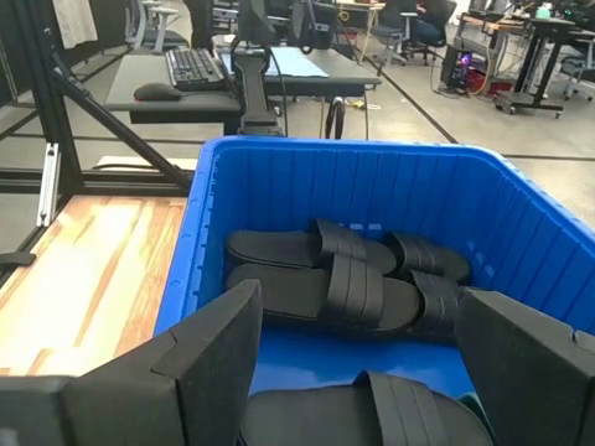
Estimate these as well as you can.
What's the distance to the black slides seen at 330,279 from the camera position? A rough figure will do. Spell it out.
Two feet.
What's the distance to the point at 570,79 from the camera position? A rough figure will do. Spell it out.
Sixteen feet.
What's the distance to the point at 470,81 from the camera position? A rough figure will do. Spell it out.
Sixteen feet.
